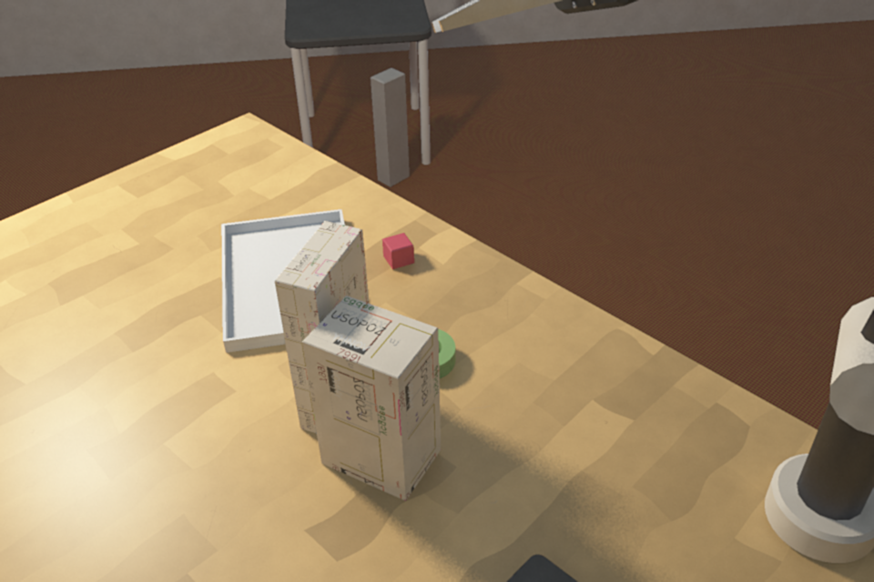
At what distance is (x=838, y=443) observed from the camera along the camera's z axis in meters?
0.657

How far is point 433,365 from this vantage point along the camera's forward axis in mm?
725

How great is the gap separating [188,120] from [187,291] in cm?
231.9

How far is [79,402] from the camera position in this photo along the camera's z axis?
33.93 inches

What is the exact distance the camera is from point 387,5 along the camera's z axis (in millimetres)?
2749

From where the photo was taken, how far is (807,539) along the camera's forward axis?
70.2cm

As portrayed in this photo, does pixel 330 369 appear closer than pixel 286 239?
Yes

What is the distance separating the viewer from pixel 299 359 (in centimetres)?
76.5

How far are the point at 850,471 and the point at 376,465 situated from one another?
1.241 ft

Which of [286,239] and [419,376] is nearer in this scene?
[419,376]

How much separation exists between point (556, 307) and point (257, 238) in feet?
1.227

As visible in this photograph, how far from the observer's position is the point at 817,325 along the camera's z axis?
225.7cm

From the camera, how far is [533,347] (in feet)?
2.987

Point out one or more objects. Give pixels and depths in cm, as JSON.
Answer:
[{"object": "block", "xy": [398, 250], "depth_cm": 99.9}]

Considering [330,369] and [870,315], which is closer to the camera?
[870,315]

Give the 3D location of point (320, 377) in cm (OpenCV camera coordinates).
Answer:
(-9.5, 7.1, 71.6)

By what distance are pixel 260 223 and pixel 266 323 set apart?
0.576 ft

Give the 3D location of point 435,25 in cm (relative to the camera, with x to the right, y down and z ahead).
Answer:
(-0.1, -19.1, 62.5)
